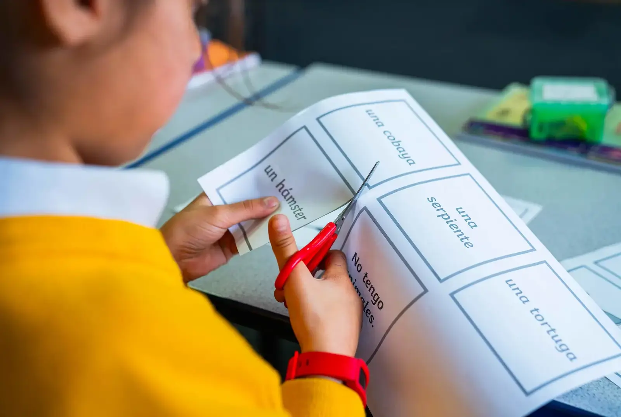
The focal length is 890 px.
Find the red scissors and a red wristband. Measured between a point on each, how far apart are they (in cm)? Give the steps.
Red scissors: pixel (318, 242), depth ~ 69.2 cm
Red wristband: pixel (331, 370), depth ~ 63.9 cm
Gap in the image plane ~ 9.0 cm
Depth gap = 69.2 - 63.9 = 5.3 cm
Straight-line distance = sqrt(gap in the image plane**2 + depth gap**2) = sqrt(9.0**2 + 5.3**2) = 10.4 cm
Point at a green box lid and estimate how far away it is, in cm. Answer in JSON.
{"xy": [571, 91], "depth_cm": 95.0}
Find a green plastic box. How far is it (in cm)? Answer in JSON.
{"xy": [569, 108], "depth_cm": 93.0}
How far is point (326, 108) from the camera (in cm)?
76.4
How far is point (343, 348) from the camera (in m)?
0.65
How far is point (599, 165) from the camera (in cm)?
91.5
